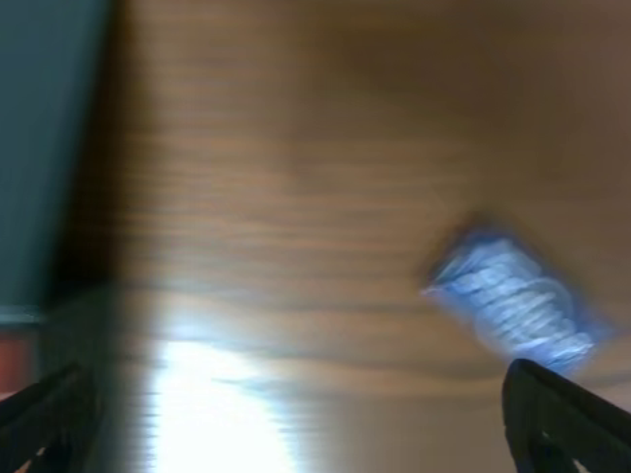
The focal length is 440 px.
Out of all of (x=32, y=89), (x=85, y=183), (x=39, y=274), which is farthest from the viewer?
(x=85, y=183)

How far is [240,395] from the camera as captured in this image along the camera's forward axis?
222 mm

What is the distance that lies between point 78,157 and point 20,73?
0.048 m

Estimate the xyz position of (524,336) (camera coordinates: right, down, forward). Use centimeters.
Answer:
(9.7, 4.7, 20.8)

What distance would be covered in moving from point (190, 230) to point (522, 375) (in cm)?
16.2

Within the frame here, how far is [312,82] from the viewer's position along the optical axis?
0.207 meters

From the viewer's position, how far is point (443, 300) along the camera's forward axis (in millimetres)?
222

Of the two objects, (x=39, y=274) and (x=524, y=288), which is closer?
(x=39, y=274)

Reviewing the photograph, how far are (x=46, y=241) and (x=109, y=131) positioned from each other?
81 millimetres

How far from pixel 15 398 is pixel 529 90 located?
0.232m

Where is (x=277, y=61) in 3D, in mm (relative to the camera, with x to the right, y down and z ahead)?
(-18, -83, 205)

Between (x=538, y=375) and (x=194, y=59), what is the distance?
0.190 metres

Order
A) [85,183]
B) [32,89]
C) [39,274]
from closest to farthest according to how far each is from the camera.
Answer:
[39,274]
[32,89]
[85,183]

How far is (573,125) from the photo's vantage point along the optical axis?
0.713ft

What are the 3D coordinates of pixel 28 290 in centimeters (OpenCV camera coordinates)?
(-9.3, 1.8, 13.6)

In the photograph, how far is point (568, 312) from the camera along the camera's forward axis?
0.213 meters

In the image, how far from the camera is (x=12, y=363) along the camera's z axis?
0.137 meters

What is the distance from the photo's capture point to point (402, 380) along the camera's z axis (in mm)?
226

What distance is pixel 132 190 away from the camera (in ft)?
0.681

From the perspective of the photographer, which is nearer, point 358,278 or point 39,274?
point 39,274

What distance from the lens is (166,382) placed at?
0.219 metres

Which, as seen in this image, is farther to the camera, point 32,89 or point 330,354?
point 330,354

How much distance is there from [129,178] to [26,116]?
56 mm
